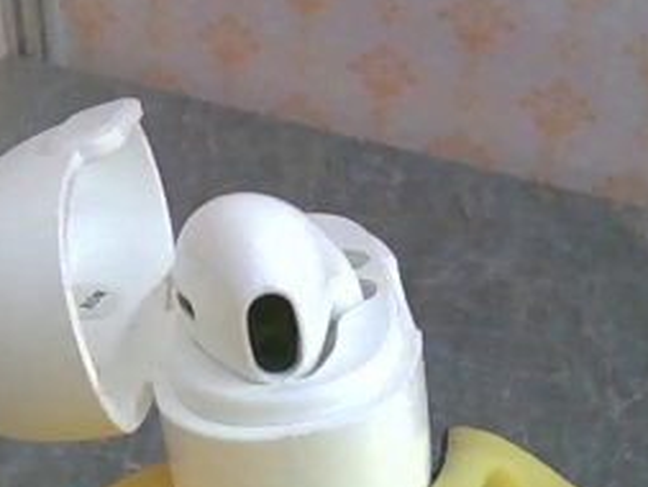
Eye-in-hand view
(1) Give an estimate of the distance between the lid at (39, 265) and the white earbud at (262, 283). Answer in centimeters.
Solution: 1.5 cm.
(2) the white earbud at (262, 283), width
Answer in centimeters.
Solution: 1.3 cm.
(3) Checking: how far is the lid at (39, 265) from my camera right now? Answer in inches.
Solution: 2.7 in.
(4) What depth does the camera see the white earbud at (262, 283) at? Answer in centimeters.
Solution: 6.9 cm.
